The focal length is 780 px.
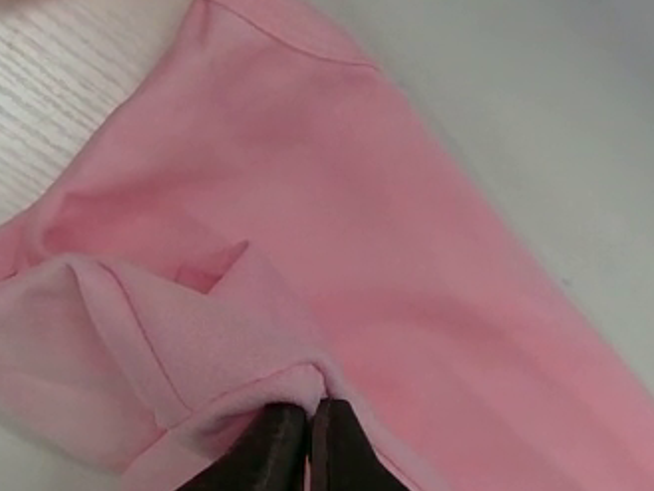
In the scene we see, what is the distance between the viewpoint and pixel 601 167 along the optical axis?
1.037ft

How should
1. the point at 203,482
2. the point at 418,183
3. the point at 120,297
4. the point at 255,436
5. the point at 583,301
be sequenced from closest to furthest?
1. the point at 203,482
2. the point at 255,436
3. the point at 120,297
4. the point at 418,183
5. the point at 583,301

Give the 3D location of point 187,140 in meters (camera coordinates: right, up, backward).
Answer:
(-0.042, 0.031, -0.241)

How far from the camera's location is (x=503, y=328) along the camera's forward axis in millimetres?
287

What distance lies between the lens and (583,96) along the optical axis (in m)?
0.313

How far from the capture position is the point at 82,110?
9.22 inches

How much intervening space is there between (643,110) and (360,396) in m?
0.173

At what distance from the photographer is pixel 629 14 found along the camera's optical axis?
32.3cm

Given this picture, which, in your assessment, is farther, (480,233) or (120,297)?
(480,233)

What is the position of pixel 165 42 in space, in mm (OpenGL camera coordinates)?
(-49, 62, -245)

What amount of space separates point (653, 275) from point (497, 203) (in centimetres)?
8.5

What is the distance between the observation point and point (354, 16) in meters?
0.272

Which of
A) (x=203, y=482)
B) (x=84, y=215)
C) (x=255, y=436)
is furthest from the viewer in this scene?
(x=84, y=215)

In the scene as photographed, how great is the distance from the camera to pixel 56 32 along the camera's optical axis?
23.2cm

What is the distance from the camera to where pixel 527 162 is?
301 mm

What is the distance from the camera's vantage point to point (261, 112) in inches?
9.90

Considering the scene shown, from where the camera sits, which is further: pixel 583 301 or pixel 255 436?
pixel 583 301

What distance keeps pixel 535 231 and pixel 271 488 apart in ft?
0.740

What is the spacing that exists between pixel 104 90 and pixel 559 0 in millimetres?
178

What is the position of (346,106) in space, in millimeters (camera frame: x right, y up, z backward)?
(7, 46, -264)

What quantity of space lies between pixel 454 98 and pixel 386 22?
0.119 feet

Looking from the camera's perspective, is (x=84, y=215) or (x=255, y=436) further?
(x=84, y=215)

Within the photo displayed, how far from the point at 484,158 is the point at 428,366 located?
3.18 inches
